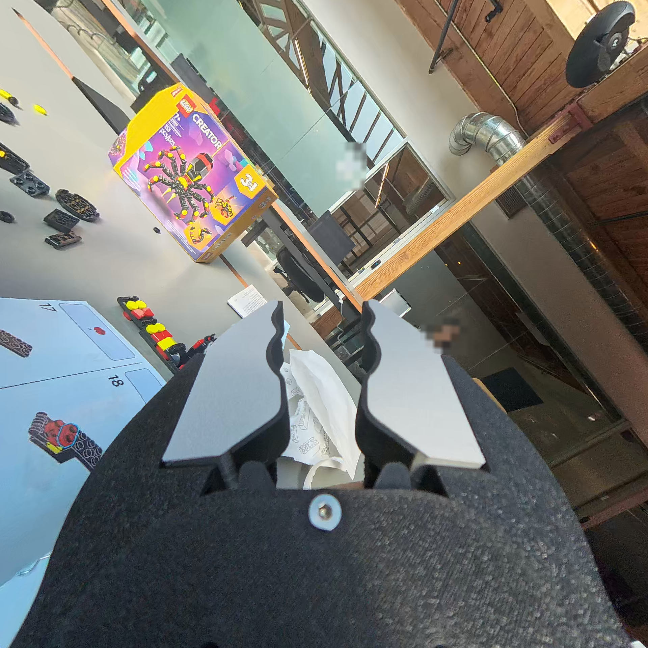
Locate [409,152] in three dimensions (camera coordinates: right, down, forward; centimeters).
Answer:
(112.7, -226.5, 358.1)

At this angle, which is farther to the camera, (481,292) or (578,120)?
(481,292)

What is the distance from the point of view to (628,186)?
8.966ft

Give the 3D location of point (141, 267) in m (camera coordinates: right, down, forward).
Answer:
(-0.182, -0.057, 0.271)

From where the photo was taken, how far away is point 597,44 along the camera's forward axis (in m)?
1.742

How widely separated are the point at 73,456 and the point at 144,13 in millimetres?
6014

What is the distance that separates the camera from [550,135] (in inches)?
84.54

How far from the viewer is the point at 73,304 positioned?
18.0 cm

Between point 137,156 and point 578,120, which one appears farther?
point 578,120

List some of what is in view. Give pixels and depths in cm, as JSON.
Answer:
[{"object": "white paper bag", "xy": [322, 410], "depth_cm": 27.8}, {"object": "open instruction booklet", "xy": [52, 385], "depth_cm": 12.9}]

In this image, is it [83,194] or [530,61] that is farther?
[530,61]

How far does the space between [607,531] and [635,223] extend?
4.392 m

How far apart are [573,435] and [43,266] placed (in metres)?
5.623

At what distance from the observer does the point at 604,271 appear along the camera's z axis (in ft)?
8.536

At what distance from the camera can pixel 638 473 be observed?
3966 millimetres

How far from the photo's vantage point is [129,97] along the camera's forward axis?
364.5 cm

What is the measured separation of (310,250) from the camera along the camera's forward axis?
5.550ft

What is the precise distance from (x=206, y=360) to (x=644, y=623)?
5711mm
